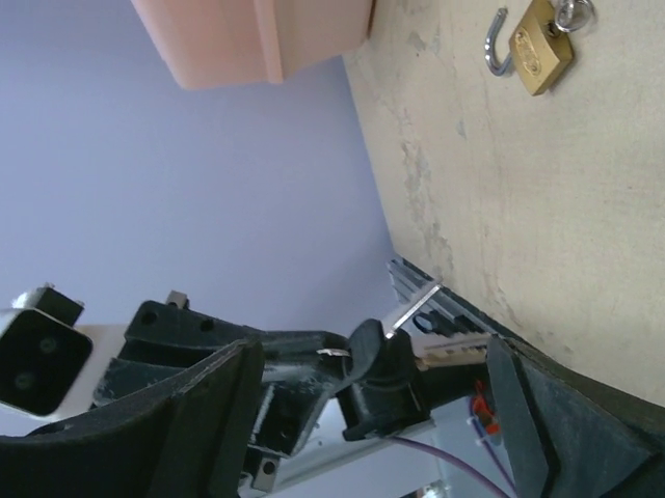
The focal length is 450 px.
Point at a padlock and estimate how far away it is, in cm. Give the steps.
Pixel: (540, 47)
Endpoints: (512, 59), (564, 32)
Size in the image = √((564 - 512)² + (59 - 32)²) = 59 px
True size ≈ 3.0 cm
Distance from the camera = focal length × true size / size in the image = 450 × 3.0 / 59 = 22.9 cm
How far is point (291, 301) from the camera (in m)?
0.734
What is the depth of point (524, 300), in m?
0.357
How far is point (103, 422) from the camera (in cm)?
7.0
